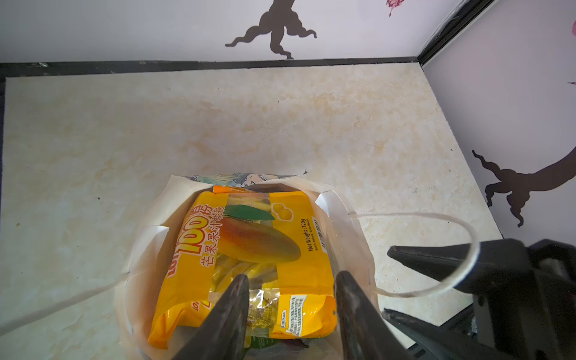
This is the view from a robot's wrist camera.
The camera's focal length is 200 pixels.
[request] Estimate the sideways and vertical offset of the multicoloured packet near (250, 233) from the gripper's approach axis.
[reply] left by 3.6 cm and down by 4.5 cm
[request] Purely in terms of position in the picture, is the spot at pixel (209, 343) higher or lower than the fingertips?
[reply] lower
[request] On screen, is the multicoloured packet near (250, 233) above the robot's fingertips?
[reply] yes
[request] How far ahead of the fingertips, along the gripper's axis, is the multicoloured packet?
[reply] 8.4 cm
